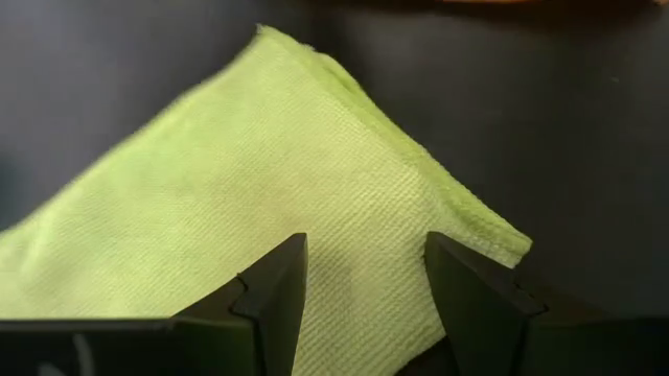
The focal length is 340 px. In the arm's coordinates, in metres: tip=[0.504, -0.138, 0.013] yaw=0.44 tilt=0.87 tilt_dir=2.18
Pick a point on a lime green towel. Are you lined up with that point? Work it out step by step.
Lime green towel: pixel (273, 157)
Where the gripper would land if lowered straight down: (371, 259)
Offset right in the picture ≈ -0.040 m
Offset up in the picture ≈ 0.046 m
Picture right, in the arm's axes = (cos(yaw), sin(yaw)) = (cos(0.44), sin(0.44)) = (0.905, 0.426)
Picture up, in the arm's axes = (-sin(yaw), cos(yaw)) = (-0.426, 0.905)
Move = offset right · picture right + offset up · picture up = -0.040 · (0.905, 0.426) + 0.046 · (-0.426, 0.905) = (-0.056, 0.025) m
Goal = tip + move = (0.504, -0.138) + (-0.056, 0.025) = (0.448, -0.113) m
Length of the move = √((-0.056)² + 0.025²) = 0.061 m
Lined up (within 0.02 m)? 0.061 ≥ 0.02, so no
